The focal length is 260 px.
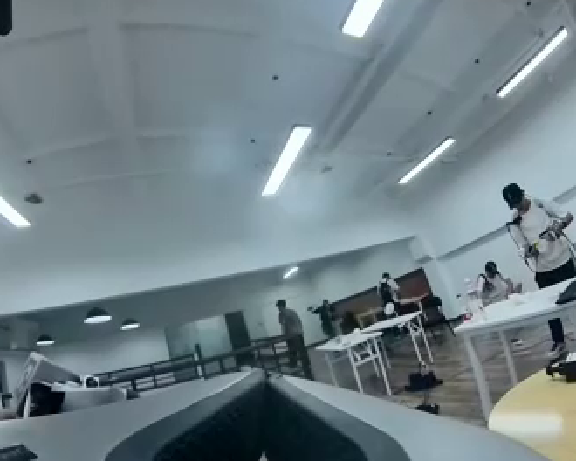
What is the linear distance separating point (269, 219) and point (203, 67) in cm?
313.6

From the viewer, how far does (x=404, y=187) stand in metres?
6.989

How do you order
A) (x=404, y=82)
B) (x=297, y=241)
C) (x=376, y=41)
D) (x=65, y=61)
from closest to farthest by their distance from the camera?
(x=65, y=61), (x=376, y=41), (x=404, y=82), (x=297, y=241)

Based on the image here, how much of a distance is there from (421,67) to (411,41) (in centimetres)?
81.9

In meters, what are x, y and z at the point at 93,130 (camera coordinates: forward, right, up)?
(3.017, -2.677, 1.428)

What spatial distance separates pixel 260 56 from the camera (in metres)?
2.929

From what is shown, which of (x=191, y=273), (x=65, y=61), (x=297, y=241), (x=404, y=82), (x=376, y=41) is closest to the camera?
(x=65, y=61)

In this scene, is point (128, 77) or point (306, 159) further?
point (306, 159)

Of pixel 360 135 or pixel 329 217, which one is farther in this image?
pixel 329 217

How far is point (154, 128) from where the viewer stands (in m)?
3.454

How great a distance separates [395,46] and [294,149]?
193.7 cm

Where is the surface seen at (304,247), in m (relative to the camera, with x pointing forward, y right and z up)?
(5.440, 0.342, -0.340)

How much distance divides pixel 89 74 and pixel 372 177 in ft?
18.805

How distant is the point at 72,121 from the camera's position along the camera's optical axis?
2.750 meters

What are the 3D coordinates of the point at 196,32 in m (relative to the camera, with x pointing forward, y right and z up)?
(2.404, -0.953, 2.172)

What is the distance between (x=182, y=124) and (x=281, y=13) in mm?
2039

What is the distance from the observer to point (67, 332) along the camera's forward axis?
6.575 meters

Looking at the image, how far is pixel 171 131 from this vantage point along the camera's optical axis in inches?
142.07

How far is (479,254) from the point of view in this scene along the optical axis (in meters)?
5.689

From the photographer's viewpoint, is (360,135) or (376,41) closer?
(376,41)

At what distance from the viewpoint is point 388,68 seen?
3.175 m

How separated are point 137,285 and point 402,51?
206.38 inches

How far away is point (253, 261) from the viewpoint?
492.5 centimetres
